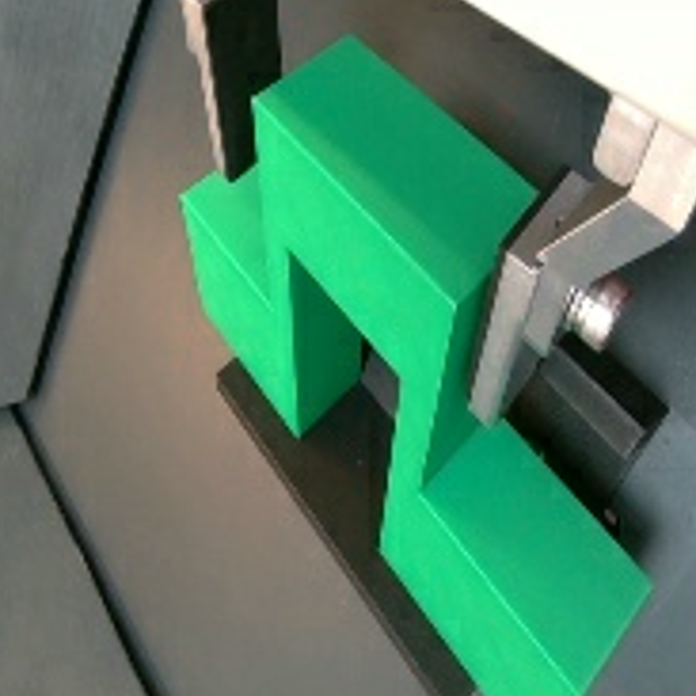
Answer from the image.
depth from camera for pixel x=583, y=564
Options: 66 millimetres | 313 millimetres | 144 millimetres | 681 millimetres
144 millimetres
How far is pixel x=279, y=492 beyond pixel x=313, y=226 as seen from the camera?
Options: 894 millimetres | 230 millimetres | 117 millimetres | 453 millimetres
117 millimetres
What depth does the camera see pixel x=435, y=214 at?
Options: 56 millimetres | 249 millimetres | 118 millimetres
118 millimetres
